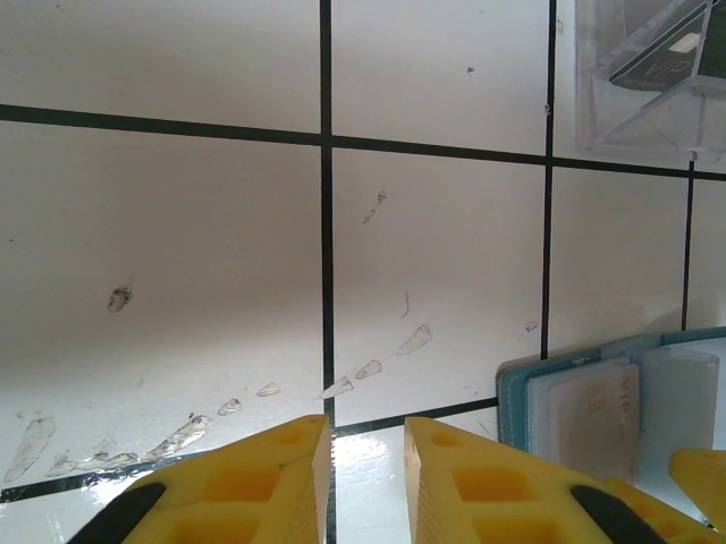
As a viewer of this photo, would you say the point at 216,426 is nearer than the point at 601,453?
Yes

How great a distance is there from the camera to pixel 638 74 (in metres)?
0.19

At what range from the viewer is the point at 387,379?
16.4 cm

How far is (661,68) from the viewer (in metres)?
0.19

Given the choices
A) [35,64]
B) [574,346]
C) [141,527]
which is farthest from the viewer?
[574,346]

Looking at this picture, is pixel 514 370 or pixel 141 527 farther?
pixel 514 370

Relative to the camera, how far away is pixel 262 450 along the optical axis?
7.4cm

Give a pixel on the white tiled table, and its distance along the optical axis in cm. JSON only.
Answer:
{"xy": [431, 261], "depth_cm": 16.8}

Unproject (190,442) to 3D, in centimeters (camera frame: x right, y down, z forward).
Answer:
(-5.2, 5.2, 13.7)

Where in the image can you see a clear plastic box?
[640, 85]

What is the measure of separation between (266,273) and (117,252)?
0.04m

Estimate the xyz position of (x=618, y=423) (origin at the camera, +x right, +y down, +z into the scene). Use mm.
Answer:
(118, 68, 203)

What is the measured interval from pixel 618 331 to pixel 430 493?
0.628 feet

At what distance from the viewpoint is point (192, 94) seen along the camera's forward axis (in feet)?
0.43

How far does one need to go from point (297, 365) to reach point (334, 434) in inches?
1.14

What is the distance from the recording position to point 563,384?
190mm

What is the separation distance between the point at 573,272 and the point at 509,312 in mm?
39

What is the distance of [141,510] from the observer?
0.06m

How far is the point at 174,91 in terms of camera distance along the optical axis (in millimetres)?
128
